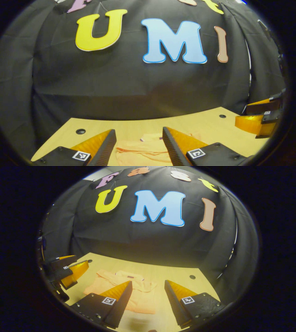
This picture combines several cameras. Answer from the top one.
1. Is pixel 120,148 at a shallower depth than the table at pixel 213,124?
yes
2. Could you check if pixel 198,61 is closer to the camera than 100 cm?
yes
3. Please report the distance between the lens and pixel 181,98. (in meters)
0.580 m, roughly.
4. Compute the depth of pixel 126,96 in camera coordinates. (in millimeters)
Somewhere near 533 mm.
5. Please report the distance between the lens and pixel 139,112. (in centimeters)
The depth is 55.5 cm.
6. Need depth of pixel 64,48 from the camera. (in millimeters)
Depth: 450 mm.
